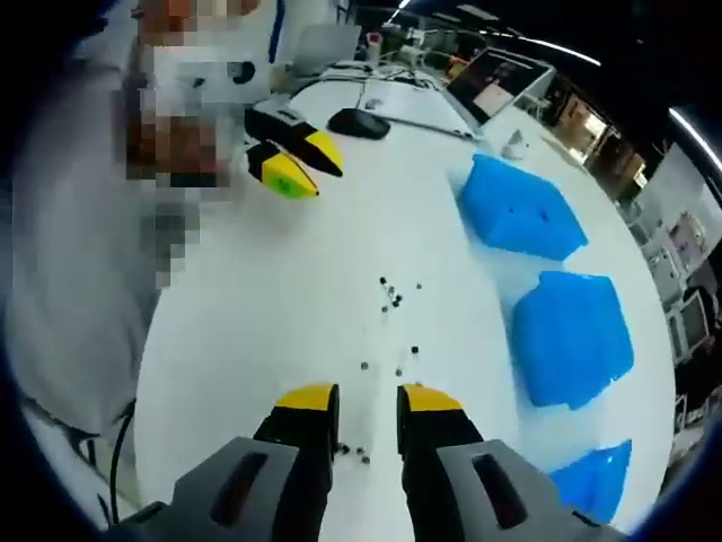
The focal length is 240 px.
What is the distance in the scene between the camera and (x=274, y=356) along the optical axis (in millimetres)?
154

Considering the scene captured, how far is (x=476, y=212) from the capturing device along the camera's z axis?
0.830 feet

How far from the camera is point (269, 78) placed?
6.24 inches

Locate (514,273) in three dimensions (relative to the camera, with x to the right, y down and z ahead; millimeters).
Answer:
(164, 2, 228)

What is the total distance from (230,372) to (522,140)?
0.63 meters

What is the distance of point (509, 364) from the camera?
0.17 m

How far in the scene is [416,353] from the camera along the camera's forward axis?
0.17 meters

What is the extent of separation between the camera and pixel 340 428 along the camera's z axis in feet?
0.44

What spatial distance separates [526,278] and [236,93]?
350mm

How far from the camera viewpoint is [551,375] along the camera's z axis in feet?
0.45

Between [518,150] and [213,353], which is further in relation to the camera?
[518,150]

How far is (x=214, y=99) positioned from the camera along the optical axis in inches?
5.18

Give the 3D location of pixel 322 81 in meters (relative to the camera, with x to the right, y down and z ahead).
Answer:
(-0.133, -0.563, 0.527)

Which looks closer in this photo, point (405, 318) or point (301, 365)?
point (301, 365)

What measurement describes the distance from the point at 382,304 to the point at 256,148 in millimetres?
165

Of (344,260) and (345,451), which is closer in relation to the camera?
(345,451)

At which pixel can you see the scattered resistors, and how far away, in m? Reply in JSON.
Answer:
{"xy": [393, 299], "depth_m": 0.191}

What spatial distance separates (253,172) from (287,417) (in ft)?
0.58
